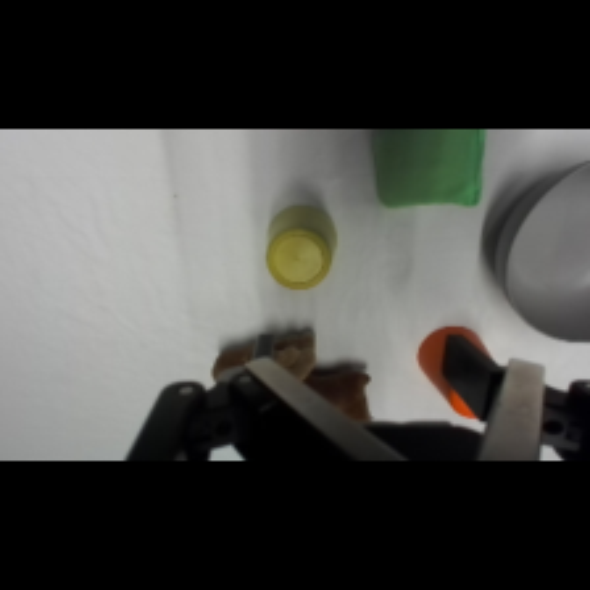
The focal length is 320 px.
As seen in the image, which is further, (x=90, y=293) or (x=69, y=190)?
(x=90, y=293)

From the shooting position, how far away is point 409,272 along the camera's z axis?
0.360 meters

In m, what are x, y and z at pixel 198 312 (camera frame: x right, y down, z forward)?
(-0.120, 0.016, 0.393)

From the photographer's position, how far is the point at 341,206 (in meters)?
0.340

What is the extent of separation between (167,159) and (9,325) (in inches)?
12.22

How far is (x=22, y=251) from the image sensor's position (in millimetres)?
378

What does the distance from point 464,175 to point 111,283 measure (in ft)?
1.284

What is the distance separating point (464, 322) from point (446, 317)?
0.91 inches

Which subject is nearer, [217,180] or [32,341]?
[217,180]

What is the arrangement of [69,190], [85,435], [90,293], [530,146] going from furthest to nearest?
[85,435], [90,293], [69,190], [530,146]

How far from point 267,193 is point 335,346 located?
0.653 ft

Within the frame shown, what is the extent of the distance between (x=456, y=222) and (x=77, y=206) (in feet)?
1.365

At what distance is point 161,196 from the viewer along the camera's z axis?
0.347 metres

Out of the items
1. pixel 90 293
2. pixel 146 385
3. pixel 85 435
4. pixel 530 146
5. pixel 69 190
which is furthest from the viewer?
pixel 85 435

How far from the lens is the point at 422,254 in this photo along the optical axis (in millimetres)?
352

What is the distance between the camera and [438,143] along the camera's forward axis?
0.865 feet

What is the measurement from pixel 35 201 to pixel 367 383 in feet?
1.423

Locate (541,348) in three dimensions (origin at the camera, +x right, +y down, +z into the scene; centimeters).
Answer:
(29.5, 6.0, 38.4)

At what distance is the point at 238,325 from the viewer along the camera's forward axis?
39.7 centimetres

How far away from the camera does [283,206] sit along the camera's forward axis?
0.343 m

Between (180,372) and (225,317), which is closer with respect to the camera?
(225,317)

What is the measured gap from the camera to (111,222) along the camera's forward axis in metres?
0.360

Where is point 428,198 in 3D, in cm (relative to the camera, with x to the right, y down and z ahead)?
(12.0, -9.2, 29.1)
